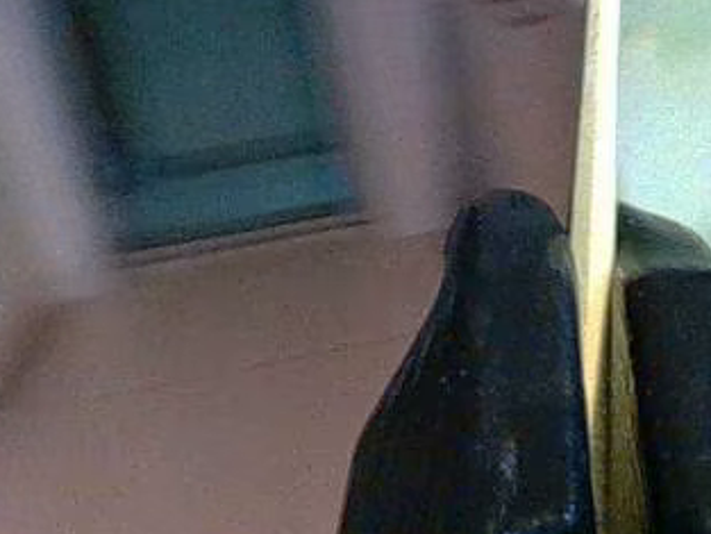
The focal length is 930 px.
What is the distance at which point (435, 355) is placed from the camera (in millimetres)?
69

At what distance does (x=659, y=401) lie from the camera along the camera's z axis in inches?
2.51

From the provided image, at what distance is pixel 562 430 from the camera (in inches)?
2.40

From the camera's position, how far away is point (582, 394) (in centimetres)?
6.5

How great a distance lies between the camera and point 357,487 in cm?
6.7

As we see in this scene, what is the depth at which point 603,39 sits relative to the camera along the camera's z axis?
86 mm

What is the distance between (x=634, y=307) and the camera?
72 millimetres

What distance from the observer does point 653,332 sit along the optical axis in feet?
0.225

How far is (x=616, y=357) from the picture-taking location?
0.240ft
